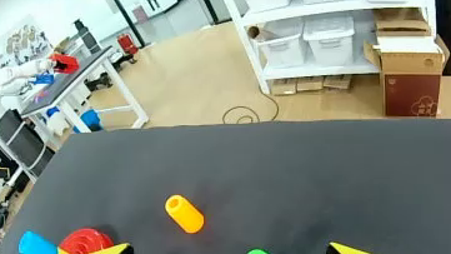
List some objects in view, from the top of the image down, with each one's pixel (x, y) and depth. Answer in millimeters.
brown cardboard box: [399, 21], 1136 mm
white plastic storage bin: [330, 39], 1384 mm
white plastic storage bin: [285, 48], 1571 mm
brown cardboard box: [410, 83], 1111 mm
brown cardboard box: [307, 83], 1690 mm
brown cardboard box: [279, 86], 1819 mm
orange plastic cup: [185, 214], 328 mm

